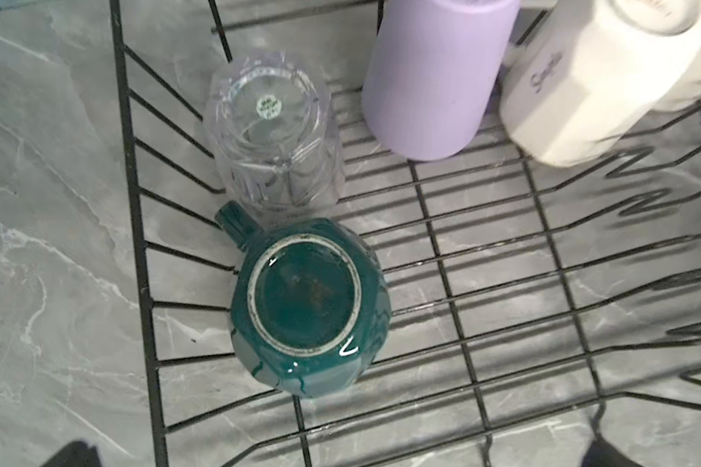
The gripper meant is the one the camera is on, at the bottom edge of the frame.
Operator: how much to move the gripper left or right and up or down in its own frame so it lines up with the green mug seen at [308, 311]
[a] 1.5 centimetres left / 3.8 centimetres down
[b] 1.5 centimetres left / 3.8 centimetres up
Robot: [a]
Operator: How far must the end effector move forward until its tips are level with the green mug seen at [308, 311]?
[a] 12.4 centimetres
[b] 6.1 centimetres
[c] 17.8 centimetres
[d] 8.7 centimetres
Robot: [d]
